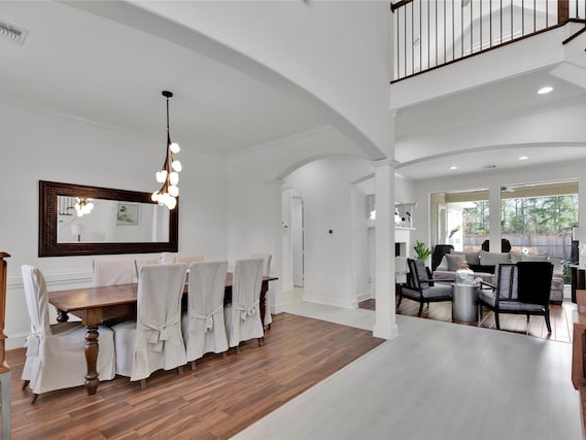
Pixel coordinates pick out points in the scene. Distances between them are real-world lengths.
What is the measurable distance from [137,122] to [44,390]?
3.34m

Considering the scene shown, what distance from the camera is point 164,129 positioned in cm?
474

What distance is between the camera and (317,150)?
188 inches

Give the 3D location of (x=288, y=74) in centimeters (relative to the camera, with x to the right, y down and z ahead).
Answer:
(-3, -110, 238)

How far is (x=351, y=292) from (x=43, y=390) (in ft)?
13.9

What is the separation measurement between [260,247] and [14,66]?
12.4ft

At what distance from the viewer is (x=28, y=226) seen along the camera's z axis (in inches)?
152

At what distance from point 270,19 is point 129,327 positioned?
9.22ft

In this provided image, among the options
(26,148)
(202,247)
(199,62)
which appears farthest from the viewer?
(202,247)

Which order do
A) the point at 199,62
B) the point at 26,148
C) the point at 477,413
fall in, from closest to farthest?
the point at 477,413
the point at 199,62
the point at 26,148

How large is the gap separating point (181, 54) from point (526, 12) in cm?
664

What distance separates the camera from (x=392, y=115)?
13.0 ft

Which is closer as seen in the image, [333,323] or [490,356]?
[490,356]

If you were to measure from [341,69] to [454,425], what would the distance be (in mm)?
3056

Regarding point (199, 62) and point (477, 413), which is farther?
point (199, 62)

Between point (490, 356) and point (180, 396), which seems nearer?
point (180, 396)

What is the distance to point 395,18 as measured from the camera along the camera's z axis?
4.41 meters

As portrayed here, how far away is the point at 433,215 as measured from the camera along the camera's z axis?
8.95 meters

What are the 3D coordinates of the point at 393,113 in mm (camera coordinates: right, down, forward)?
(1284, -1347, 3941)

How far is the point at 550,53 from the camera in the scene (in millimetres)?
2871

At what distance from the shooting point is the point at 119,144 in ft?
15.3

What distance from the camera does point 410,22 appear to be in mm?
4701

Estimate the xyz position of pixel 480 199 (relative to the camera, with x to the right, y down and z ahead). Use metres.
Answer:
(5.05, -0.56, 8.31)
